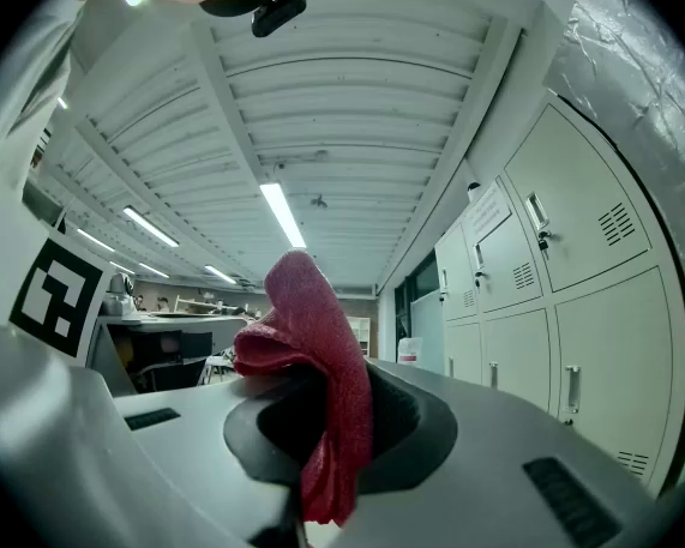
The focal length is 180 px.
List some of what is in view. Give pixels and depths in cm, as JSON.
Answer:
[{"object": "cloth", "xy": [344, 399], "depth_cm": 7.2}]

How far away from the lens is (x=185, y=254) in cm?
328.8

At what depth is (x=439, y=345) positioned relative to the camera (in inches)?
88.44

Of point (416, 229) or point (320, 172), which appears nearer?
point (320, 172)

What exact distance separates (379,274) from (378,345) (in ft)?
6.012

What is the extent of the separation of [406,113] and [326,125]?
65.4 centimetres

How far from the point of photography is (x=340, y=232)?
2.888m

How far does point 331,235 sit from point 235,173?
1729 mm

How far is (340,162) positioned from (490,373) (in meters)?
1.935

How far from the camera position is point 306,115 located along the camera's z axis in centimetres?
117.2

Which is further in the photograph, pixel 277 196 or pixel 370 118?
pixel 277 196

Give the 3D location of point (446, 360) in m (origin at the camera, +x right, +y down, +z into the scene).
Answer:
(0.519, 0.435, 0.780)

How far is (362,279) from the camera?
4.885 m

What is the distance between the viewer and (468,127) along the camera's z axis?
0.948 m

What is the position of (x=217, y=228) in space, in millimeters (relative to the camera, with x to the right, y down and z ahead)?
(-2145, -775, 2712)

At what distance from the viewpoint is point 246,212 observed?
7.709 feet

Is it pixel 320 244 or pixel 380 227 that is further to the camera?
pixel 320 244

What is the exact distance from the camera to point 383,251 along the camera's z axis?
11.159ft
